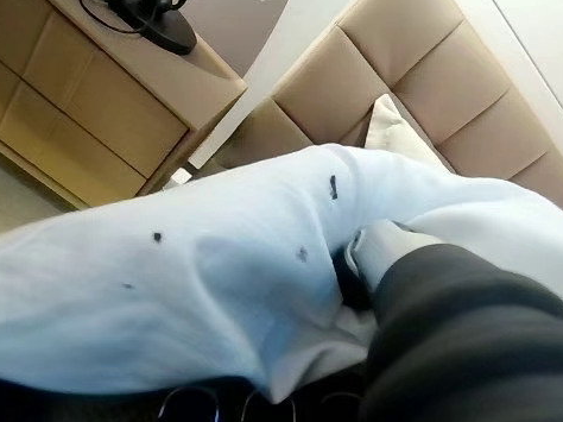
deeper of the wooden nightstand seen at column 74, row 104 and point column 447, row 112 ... point column 447, row 112
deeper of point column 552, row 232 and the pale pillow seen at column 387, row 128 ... pale pillow seen at column 387, row 128
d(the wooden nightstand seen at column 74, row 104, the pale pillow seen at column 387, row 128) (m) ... 0.580
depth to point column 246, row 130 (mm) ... 844
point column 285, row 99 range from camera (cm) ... 82.0
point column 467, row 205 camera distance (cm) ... 9.6
